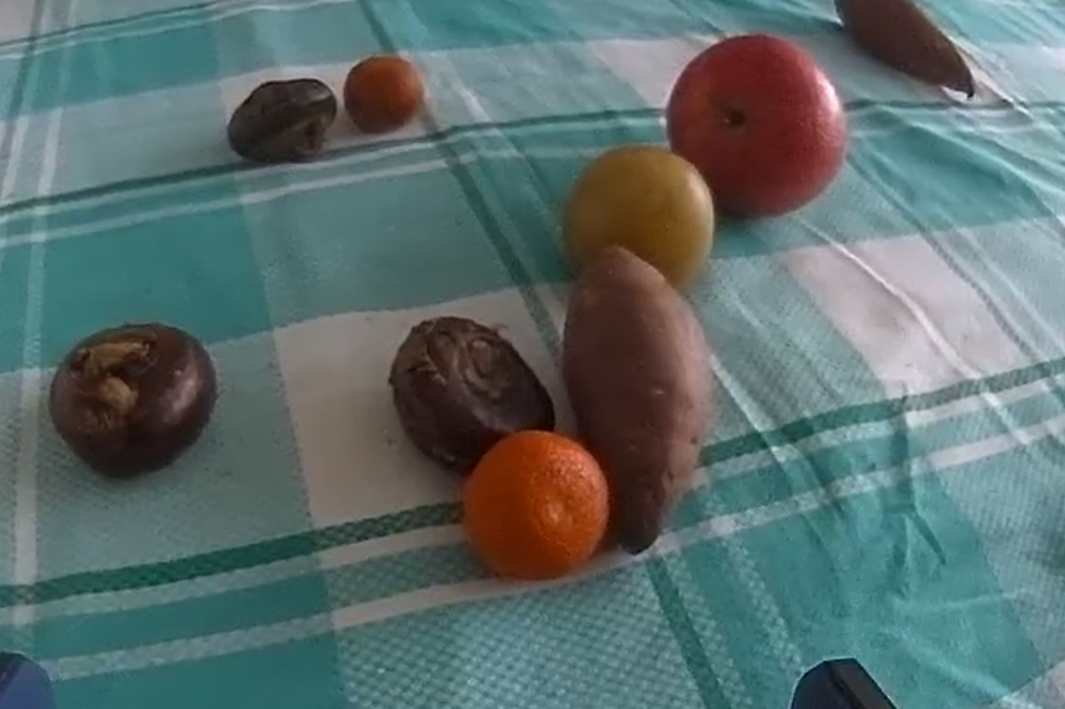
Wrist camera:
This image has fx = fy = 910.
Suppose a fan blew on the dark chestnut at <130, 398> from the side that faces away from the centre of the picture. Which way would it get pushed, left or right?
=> Right.
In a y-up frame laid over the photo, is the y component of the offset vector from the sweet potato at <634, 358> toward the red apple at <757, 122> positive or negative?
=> Positive.
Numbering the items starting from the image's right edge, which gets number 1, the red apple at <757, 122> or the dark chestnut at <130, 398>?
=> The red apple.
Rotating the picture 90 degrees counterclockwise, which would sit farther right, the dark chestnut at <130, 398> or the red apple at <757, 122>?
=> The dark chestnut.
